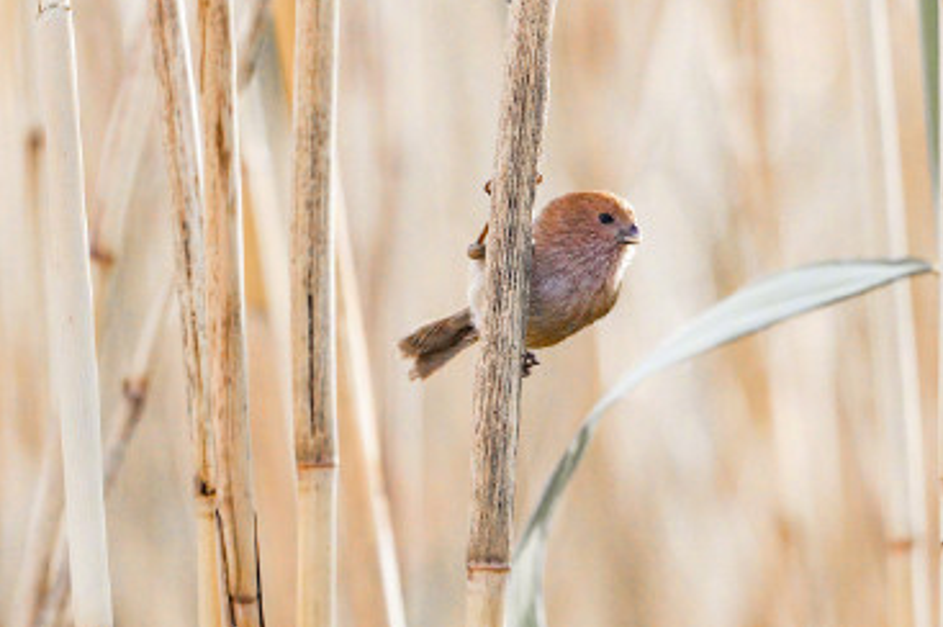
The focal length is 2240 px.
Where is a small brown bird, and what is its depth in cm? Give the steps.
Position in the image: (553, 281)
Edges: (409, 373), (633, 219)
Apparent size = √((633 - 409)² + (373 - 219)²) = 272 px
Real size ≈ 8.2 cm
Depth = focal length × real size / apparent size = 2240 × 8.2 / 272 = 67.5 cm
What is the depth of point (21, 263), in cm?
116.8
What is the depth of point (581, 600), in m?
1.267
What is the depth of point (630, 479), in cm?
126.7
